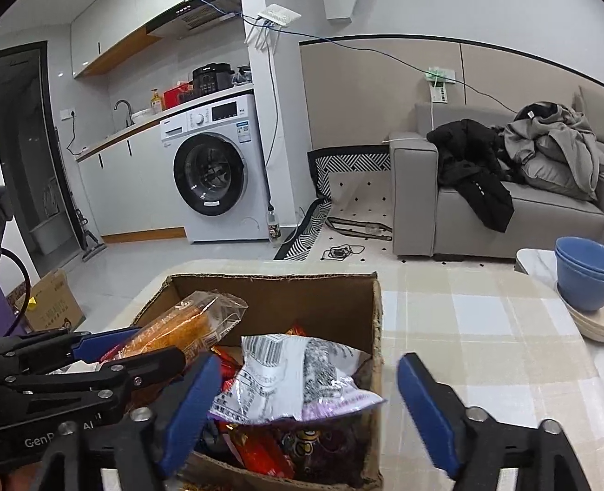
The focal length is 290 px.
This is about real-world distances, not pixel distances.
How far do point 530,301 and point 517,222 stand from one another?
1.04m

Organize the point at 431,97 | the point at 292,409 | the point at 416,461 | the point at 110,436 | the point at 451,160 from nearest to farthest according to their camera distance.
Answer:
the point at 110,436 → the point at 292,409 → the point at 416,461 → the point at 451,160 → the point at 431,97

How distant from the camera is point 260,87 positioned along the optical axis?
57.44 inches

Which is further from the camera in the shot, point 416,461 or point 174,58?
point 174,58

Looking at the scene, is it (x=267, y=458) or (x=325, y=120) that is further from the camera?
(x=325, y=120)

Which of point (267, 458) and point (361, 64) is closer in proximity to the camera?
point (267, 458)

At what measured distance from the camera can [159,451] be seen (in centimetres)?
5.6

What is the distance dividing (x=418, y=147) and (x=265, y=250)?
3.580ft

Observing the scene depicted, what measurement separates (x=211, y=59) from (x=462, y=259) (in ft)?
7.51

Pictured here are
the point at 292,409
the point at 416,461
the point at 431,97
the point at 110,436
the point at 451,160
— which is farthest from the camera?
the point at 431,97

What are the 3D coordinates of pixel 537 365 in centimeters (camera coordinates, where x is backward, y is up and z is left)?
(-22.3, -12.7, -27.5)

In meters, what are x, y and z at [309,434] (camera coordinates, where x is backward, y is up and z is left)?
(-0.161, -0.125, -0.005)

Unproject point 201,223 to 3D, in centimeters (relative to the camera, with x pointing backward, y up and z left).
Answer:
(-196.1, 16.8, 71.9)

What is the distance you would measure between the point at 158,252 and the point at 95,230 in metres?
1.14

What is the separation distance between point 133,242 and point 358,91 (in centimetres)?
227.5

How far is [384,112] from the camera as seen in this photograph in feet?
6.00

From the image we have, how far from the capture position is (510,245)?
114.7 cm

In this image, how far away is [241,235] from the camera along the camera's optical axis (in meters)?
1.91

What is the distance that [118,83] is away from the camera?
214.1 cm

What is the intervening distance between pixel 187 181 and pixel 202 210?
0.739 ft

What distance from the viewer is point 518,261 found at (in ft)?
1.91

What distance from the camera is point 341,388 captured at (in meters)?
0.12

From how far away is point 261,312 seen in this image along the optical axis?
26.8 centimetres
